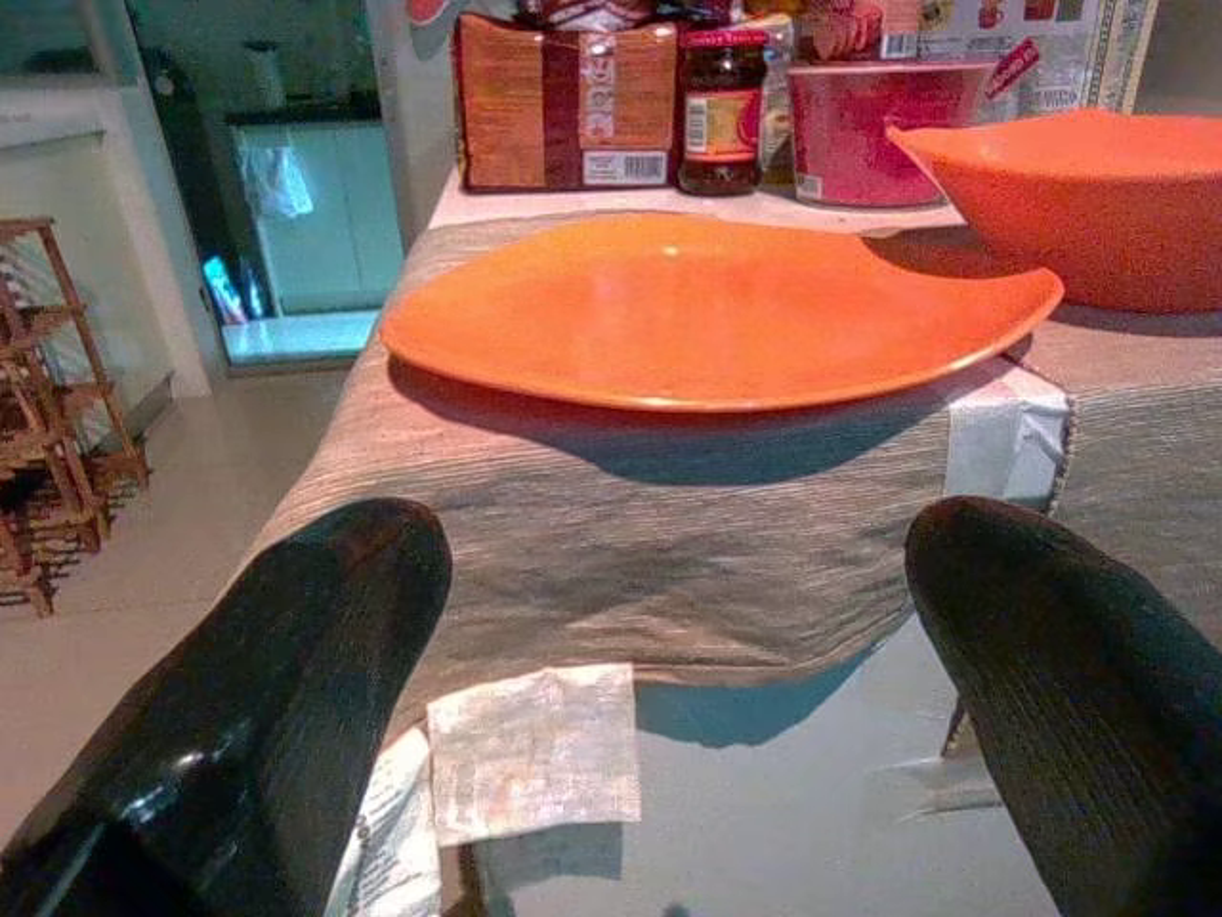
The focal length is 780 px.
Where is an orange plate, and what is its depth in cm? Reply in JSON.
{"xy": [716, 316], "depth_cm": 29.8}
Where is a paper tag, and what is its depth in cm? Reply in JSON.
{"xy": [533, 747], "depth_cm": 26.3}
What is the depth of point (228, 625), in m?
0.07
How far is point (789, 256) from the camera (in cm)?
35.2
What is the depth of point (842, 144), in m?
0.49
